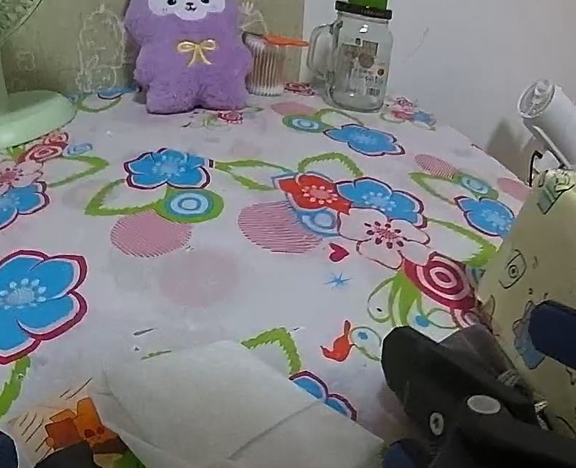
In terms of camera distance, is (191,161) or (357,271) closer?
(357,271)

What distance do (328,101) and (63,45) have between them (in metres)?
0.366

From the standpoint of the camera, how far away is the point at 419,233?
0.324 meters

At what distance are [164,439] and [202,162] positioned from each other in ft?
0.960

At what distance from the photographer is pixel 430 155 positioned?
0.470 metres

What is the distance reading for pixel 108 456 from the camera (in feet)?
0.428

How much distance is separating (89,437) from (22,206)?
23.0cm

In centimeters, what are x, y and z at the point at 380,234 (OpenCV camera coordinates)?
(6.6, -0.1, 31.4)

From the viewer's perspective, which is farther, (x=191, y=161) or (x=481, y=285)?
(x=191, y=161)

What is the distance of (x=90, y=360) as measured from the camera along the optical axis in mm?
189

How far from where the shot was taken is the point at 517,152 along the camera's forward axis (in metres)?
0.905

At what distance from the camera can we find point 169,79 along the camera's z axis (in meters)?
0.469

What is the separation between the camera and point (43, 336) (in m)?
0.195

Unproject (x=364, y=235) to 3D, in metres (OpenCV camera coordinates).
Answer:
(0.054, 0.000, 0.310)

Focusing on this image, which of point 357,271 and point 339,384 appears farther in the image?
point 357,271

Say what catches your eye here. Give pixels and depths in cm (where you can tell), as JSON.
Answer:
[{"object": "white drawstring pouch", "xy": [251, 446], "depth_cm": 11.5}, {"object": "purple plush", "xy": [186, 40], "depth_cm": 46.6}, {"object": "cotton-swab pot", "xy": [265, 69], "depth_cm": 56.3}, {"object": "glass jar", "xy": [360, 55]}]

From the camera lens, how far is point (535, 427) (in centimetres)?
7.1
